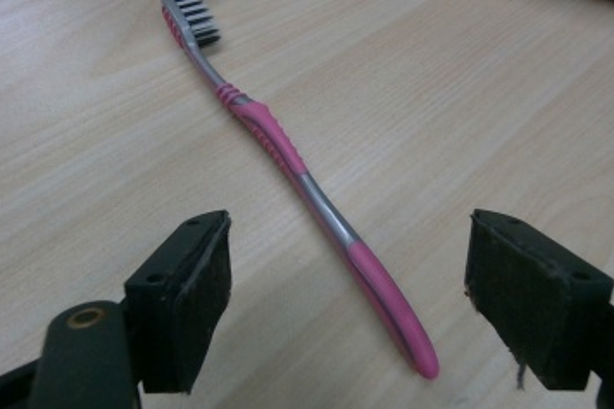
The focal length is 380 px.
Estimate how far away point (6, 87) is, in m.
0.148
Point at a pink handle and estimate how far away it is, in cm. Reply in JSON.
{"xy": [392, 308], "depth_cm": 12.2}
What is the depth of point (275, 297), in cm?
12.8
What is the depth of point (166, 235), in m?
0.132
